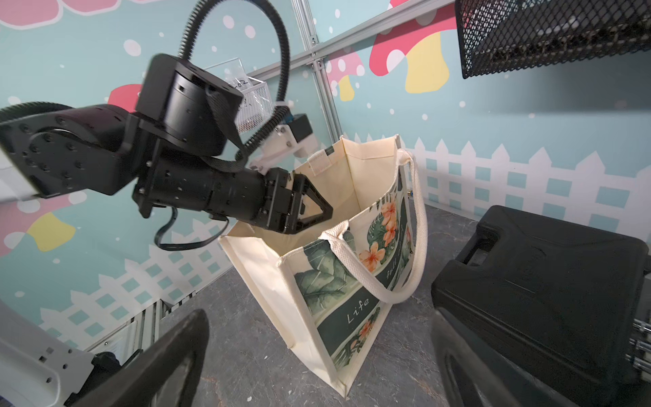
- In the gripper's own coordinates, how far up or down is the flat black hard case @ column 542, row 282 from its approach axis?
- down 15.0cm
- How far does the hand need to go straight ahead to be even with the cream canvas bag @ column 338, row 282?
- 14.6cm
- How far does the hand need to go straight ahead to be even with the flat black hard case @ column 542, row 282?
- 17.2cm
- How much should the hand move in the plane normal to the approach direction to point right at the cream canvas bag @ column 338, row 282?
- right 2.0cm, down 12.5cm
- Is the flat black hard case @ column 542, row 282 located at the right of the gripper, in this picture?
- yes
